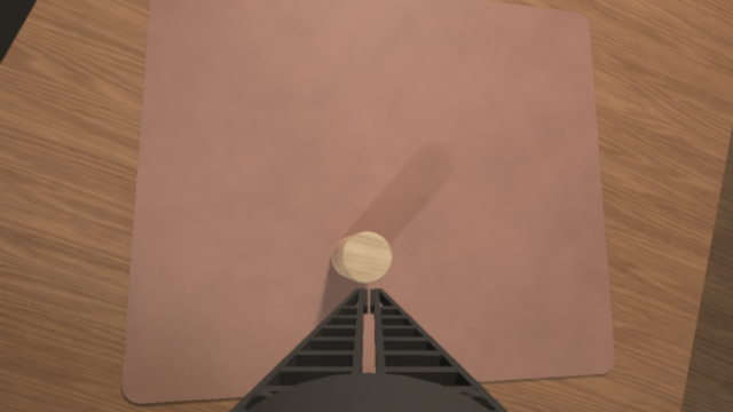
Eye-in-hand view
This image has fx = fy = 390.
the cylinder @ (362, 258) depth (centimeters): 28
nearer of point (136, 149) and point (475, 107): point (136, 149)
lens-to-point (85, 191) distance (centimeters): 33
point (117, 207) depth (centimeters): 33
point (42, 306) distance to camera (centimeters): 31
estimated 3D distance, point (117, 207) to the cylinder @ (362, 258) (centimeters): 21
point (450, 214) camera distance (centimeters): 38
